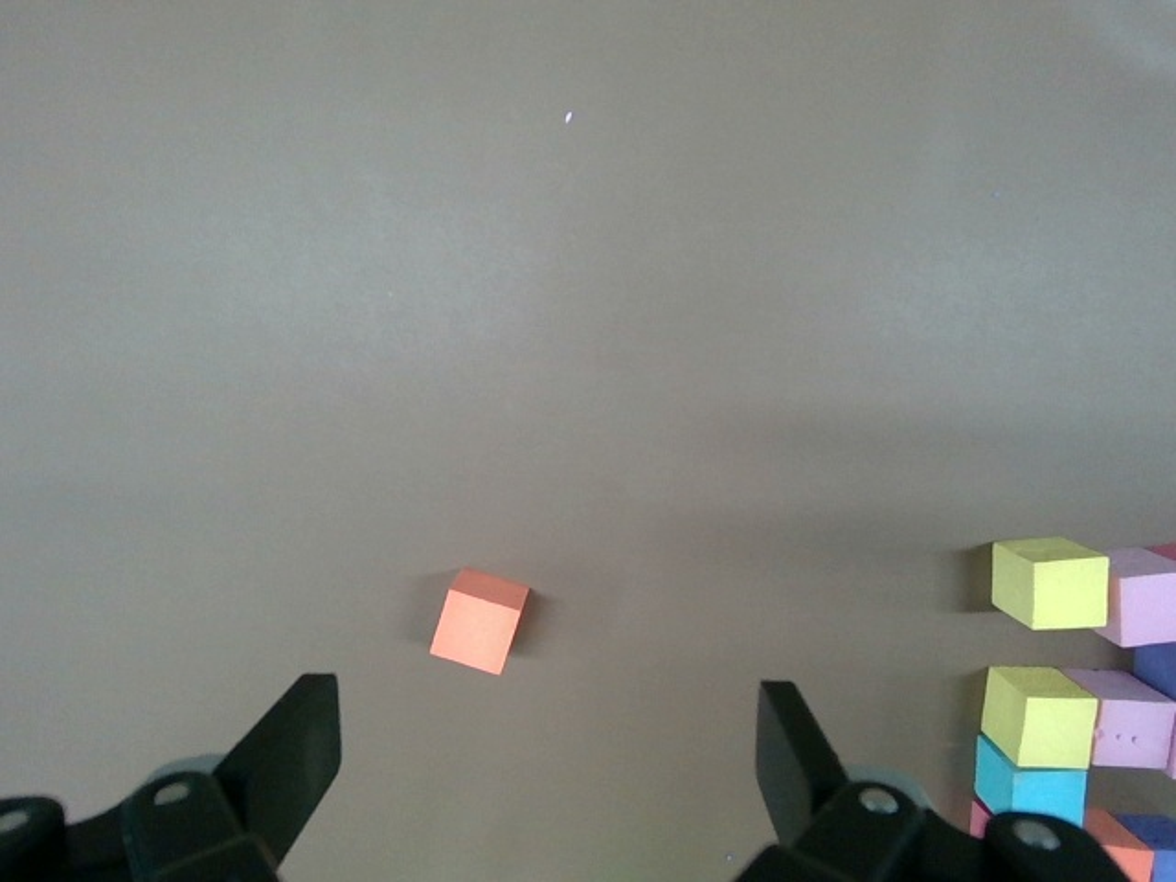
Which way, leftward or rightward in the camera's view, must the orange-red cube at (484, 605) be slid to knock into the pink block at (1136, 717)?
rightward

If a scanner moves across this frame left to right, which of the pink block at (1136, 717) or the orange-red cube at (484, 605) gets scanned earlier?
the orange-red cube

